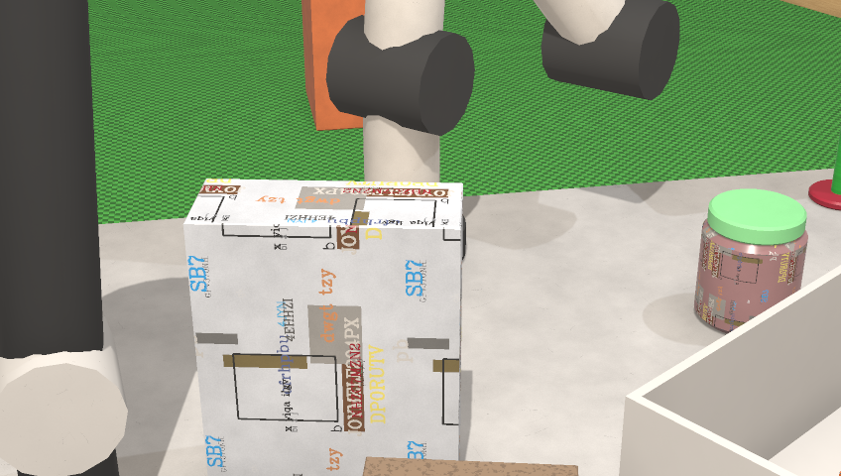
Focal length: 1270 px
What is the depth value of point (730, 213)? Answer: I'd estimate 37.4 inches.
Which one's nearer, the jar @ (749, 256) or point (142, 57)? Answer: That would be the jar @ (749, 256).
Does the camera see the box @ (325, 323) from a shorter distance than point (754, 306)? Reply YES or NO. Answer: YES
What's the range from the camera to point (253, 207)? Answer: About 28.7 inches from the camera.
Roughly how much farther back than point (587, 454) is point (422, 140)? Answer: Depth difference is 7.2 inches.
